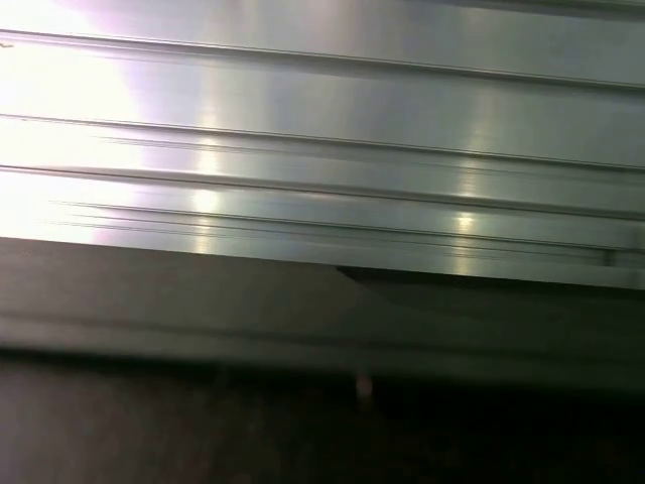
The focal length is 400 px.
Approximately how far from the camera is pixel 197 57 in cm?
19.4

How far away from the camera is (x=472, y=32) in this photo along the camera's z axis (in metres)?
0.190

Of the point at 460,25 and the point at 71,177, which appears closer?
the point at 460,25

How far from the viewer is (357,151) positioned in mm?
210

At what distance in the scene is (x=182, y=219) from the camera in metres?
0.228

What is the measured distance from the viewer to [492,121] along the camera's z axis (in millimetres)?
204

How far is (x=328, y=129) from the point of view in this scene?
204mm

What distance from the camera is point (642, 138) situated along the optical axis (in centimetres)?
20.4

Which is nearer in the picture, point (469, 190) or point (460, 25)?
point (460, 25)

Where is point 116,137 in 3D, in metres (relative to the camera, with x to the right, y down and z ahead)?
(-0.107, -0.057, 0.205)

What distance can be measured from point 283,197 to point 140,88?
3.51 inches

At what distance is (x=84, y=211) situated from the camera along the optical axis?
0.740 ft

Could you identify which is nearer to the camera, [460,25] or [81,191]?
[460,25]

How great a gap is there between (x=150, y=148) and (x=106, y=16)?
2.48 inches

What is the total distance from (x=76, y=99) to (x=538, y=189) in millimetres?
242

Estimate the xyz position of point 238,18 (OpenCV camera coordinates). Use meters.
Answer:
(-0.040, -0.109, 0.188)

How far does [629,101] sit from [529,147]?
0.052 meters

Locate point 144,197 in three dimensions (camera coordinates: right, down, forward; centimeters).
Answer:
(-9.9, -2.8, 22.1)

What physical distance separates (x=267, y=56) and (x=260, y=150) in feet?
0.149

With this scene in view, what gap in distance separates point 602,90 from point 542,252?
8.6 centimetres

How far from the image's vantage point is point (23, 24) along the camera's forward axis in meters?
0.188
